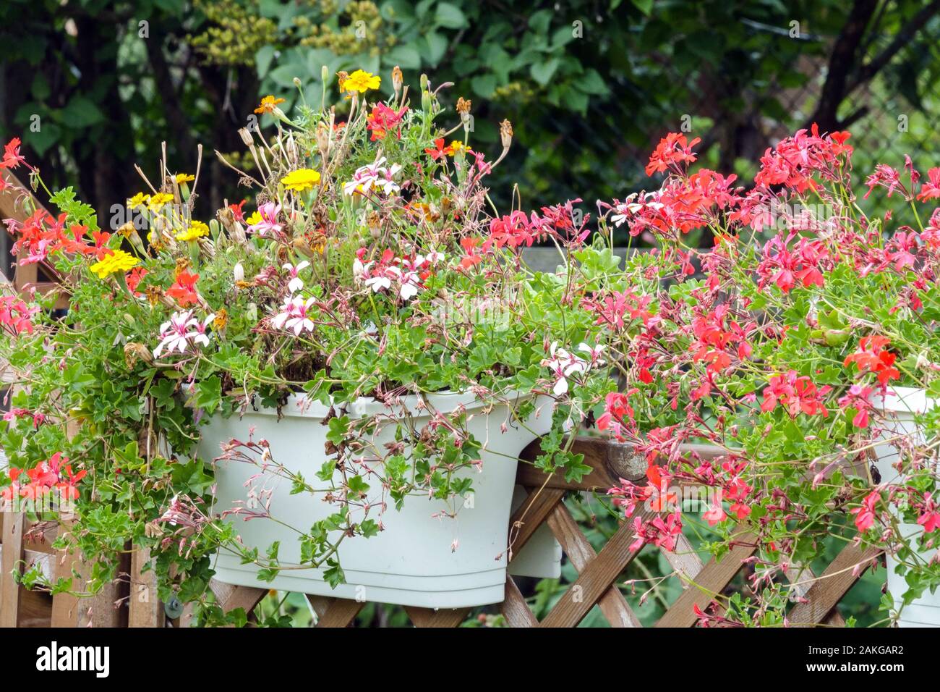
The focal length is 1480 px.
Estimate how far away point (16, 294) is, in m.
1.62
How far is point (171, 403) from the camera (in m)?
1.55
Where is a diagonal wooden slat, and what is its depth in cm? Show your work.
Location: (582, 561)
Opposite edges: (554, 509), (628, 626)
Span in the image = √((628 - 554)² + (626 - 509)²) = 138 px
True span ≈ 14.8 cm
Depth = focal length × true span / span in the image = 1480 × 14.8 / 138 = 158.7 cm
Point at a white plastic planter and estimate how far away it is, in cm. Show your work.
Location: (405, 532)
Opposite edges: (216, 490), (552, 538)
Span in the image = √((552 - 216)² + (538 - 490)²) = 339 px
True span ≈ 35.2 cm
Depth = focal length × true span / span in the image = 1480 × 35.2 / 339 = 153.7 cm
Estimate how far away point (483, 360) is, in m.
1.47
